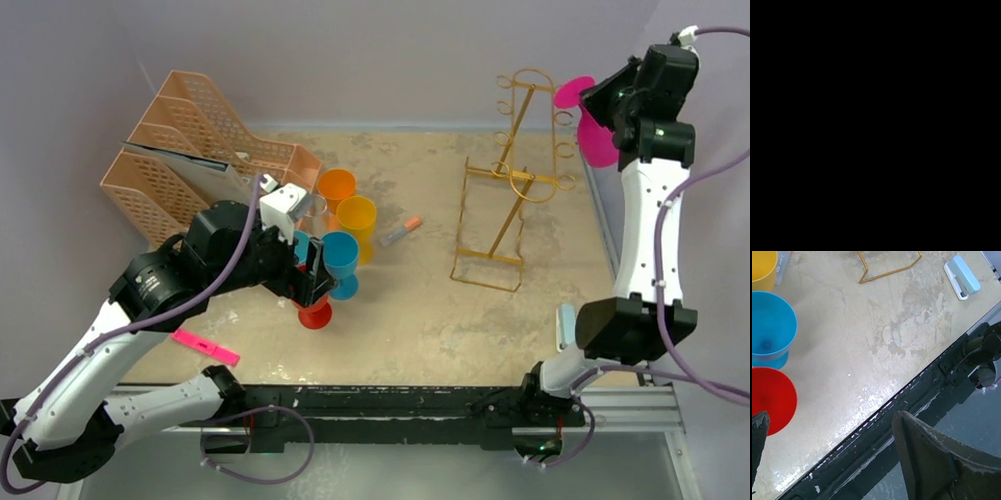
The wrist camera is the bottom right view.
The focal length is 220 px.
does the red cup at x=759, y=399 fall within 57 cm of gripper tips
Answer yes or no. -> yes
